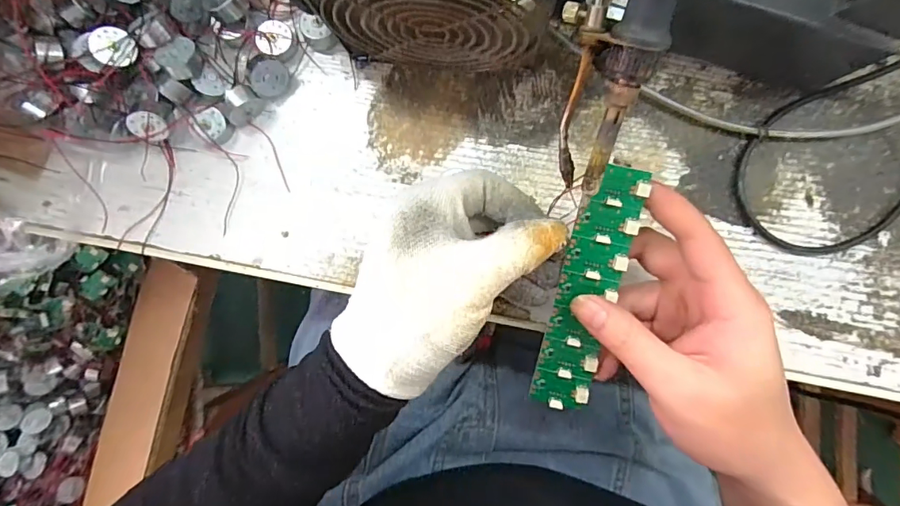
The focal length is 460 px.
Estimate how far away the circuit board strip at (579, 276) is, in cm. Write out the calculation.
Edge pixels: (622, 165), (549, 408)
Real span: about 13.3 cm
Apparent span = sqrt((622 - 549)^2 + (408 - 165)^2) = 254 px
Distance = focal length * real span / apparent span = 460 * 13.3 / 254 = 24.1 cm
